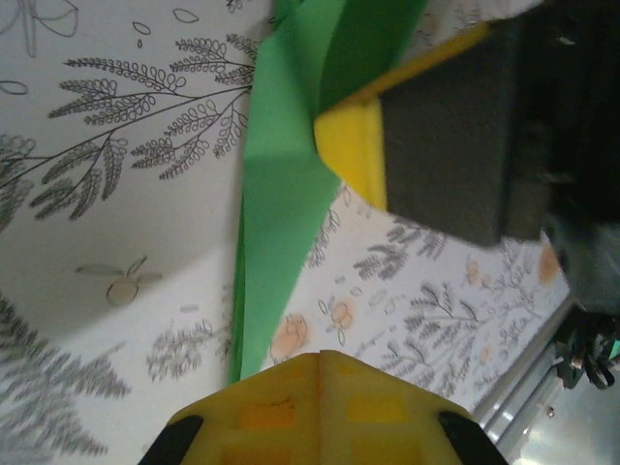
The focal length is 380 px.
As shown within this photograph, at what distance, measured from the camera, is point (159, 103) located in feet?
0.351

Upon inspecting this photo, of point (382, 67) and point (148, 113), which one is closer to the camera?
point (148, 113)

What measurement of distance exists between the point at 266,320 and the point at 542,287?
24.0cm

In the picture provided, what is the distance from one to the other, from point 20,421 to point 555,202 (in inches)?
6.32

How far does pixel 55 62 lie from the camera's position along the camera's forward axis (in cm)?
9.2

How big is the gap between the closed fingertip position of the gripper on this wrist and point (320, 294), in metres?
0.063

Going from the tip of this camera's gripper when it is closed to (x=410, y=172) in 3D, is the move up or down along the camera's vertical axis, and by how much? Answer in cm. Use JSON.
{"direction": "up", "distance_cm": 5.2}

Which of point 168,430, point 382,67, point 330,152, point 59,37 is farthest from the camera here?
point 382,67

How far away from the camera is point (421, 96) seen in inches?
3.79

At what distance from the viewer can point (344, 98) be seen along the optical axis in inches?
5.62

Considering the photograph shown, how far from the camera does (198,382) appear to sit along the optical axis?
130 mm

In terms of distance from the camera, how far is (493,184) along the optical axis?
0.328ft

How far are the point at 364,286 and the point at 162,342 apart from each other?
3.46 inches

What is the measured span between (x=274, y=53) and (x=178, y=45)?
0.100 ft

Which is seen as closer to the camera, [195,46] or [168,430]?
[168,430]

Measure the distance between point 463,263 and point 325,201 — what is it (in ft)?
0.360

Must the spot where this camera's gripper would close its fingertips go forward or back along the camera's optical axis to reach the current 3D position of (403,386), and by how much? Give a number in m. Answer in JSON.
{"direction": "back", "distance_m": 0.021}

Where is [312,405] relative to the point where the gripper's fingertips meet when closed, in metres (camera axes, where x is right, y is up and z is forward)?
(-0.002, 0.004, -0.028)

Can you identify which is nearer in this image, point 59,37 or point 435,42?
point 59,37

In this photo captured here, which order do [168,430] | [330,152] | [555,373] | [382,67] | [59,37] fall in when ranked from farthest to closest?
1. [555,373]
2. [382,67]
3. [330,152]
4. [59,37]
5. [168,430]

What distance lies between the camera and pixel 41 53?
0.294 ft

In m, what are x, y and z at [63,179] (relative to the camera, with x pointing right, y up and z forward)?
(-0.065, 0.014, 0.097)

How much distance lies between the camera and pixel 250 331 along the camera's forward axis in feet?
0.450

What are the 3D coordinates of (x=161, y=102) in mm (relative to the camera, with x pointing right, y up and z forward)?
(-43, 37, 107)

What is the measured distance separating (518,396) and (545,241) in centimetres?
12.7

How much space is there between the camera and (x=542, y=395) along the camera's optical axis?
12.77 inches

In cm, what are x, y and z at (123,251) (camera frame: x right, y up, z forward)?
(-5.5, -0.5, 10.9)
